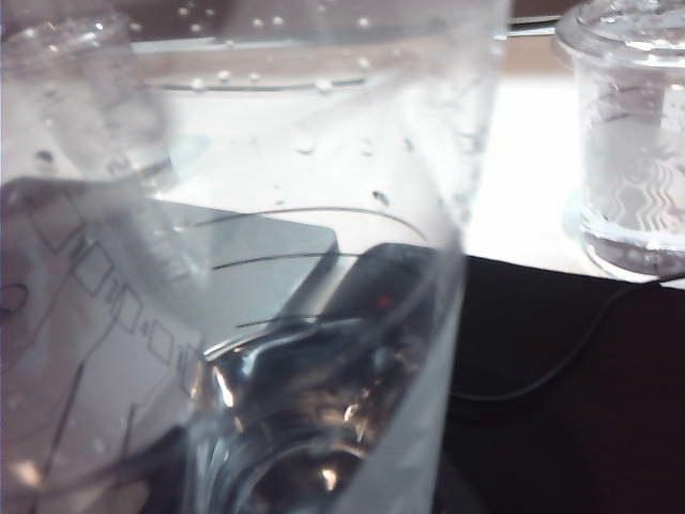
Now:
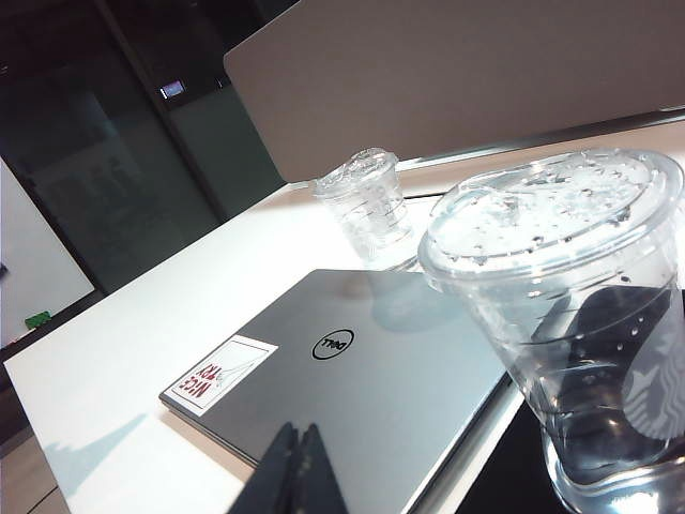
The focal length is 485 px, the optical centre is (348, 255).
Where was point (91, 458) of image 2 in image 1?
out of view
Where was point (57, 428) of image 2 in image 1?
out of view
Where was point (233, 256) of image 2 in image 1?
out of view
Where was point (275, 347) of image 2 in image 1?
out of view
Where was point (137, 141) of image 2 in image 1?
out of view
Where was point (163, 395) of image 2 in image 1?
out of view
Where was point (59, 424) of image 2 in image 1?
out of view
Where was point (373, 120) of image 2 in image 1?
out of view
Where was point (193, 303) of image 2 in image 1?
out of view
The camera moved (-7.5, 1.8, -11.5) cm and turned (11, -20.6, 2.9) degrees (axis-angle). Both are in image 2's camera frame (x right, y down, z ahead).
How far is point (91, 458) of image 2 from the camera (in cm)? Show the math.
Match in image 1: out of view, so can't triangulate
Estimated depth: about 46.7 cm
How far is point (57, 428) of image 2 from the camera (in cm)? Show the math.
Match in image 1: out of view, so can't triangulate
Estimated depth: about 56.6 cm
